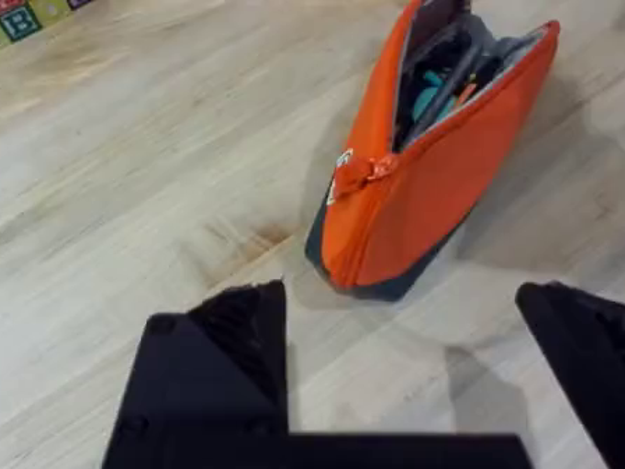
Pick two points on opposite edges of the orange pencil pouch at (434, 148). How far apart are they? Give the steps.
Physical span ≈ 10.1 cm
Endpoints: (358, 112), (491, 176)
Span in the image = √((491 - 358)² + (176 - 112)²) = 148 px
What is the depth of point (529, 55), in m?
0.317
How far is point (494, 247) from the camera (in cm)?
36.5
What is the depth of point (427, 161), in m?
0.301
